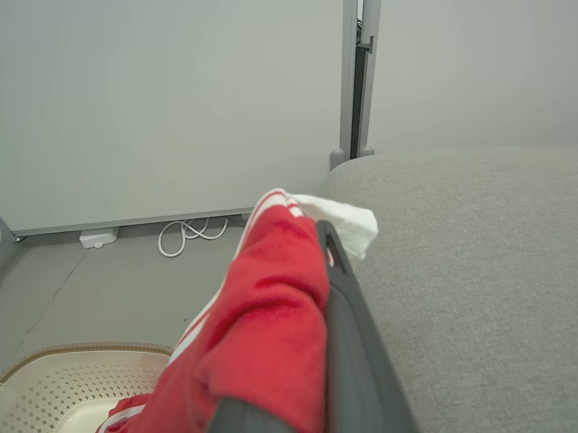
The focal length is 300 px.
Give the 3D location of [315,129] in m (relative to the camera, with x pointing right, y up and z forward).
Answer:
(0.065, 0.217, 0.728)

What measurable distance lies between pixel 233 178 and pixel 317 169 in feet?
0.744

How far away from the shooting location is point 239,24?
1.931ft

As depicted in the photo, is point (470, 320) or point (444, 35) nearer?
point (470, 320)

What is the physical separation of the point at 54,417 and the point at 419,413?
1.974 feet

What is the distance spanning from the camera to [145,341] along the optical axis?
64.2cm

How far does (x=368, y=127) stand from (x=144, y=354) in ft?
2.184

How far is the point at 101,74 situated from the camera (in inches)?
24.93

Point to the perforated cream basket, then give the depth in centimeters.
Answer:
[41, 385], 47.7 centimeters

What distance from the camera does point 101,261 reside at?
2.789ft

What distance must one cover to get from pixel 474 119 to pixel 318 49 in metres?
0.448

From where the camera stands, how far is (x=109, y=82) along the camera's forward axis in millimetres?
644

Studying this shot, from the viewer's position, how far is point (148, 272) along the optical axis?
2.637 ft

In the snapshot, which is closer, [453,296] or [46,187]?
[453,296]

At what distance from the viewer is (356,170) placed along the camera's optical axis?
0.460 metres

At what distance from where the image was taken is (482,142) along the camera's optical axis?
29.90 inches

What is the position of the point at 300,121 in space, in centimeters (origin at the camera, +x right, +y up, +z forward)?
(2.8, 23.3, 71.5)

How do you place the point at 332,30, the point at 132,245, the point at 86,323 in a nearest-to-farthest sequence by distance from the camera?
the point at 332,30 < the point at 86,323 < the point at 132,245
